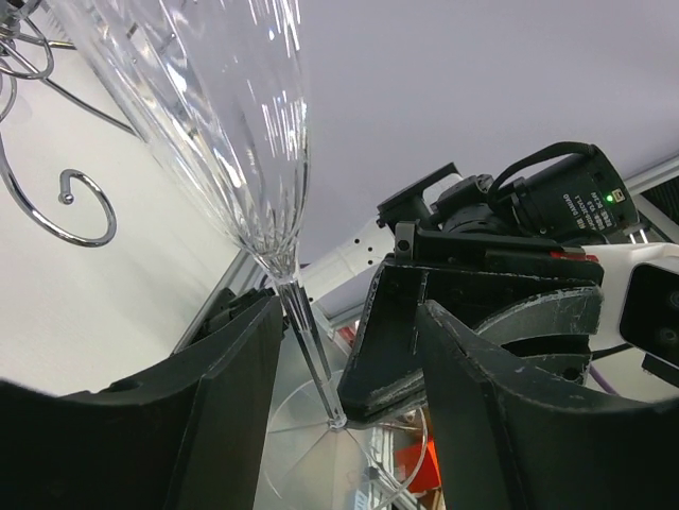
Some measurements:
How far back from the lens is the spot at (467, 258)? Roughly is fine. 21 centimetres from the camera.
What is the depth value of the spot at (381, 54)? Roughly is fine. It's 71 centimetres away.
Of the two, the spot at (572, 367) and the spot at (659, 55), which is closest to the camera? The spot at (572, 367) is the nearer one.
